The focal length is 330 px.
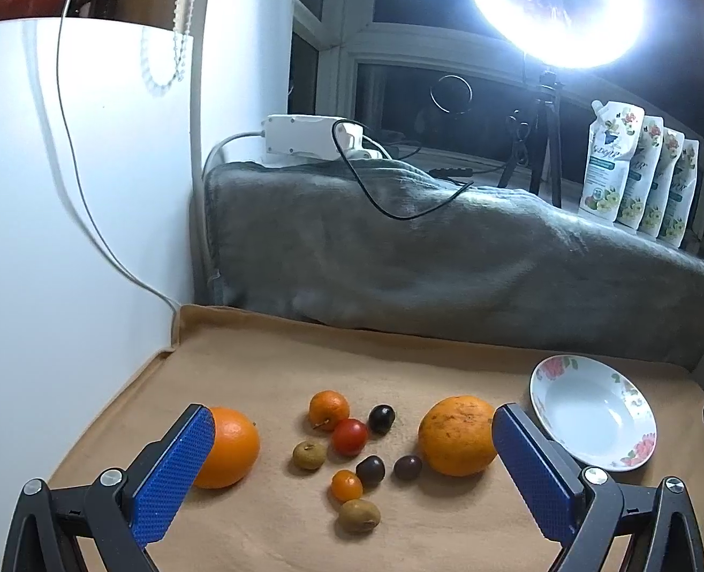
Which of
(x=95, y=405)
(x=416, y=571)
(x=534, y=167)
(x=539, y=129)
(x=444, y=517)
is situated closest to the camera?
(x=416, y=571)

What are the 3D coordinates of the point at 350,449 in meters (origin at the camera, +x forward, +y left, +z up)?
(0.254, 0.001, -0.137)

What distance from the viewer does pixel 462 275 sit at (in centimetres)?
34.6

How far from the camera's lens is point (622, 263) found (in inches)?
11.99

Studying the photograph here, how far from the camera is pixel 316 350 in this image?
14.98 inches

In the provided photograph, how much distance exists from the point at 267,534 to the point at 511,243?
0.357 meters

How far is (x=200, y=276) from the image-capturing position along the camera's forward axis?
0.410 metres

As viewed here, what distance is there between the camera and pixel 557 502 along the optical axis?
56mm

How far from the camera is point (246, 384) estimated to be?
0.326 metres

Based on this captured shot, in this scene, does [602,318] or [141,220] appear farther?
[602,318]

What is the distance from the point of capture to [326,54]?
858 mm

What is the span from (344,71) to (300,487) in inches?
43.20

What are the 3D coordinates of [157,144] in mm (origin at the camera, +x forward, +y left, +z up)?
(293, 212, 160)

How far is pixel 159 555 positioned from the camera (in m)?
0.147

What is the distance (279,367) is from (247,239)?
6.32 inches

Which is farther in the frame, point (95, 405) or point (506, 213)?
point (506, 213)

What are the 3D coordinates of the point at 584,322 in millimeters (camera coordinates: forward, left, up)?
(342, -296, -40)

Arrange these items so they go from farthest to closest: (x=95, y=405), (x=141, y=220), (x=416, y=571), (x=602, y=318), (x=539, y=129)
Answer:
1. (x=539, y=129)
2. (x=602, y=318)
3. (x=141, y=220)
4. (x=95, y=405)
5. (x=416, y=571)

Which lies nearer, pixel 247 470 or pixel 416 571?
pixel 416 571

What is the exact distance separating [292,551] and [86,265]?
29.2 cm

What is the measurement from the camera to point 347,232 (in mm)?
356

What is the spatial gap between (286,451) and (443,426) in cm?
13.6

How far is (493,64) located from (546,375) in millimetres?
993
